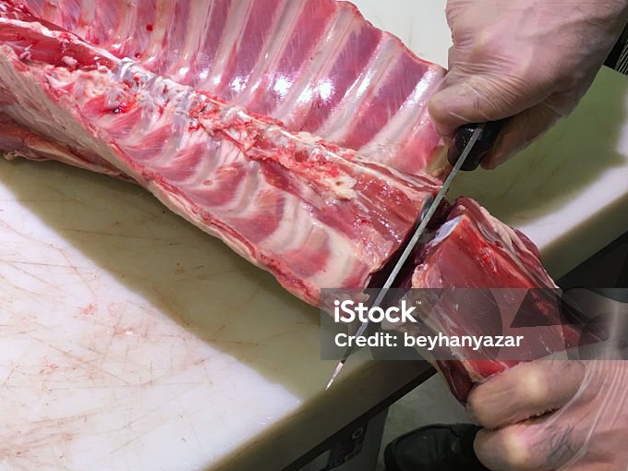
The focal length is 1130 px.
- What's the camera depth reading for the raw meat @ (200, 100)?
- 843 mm
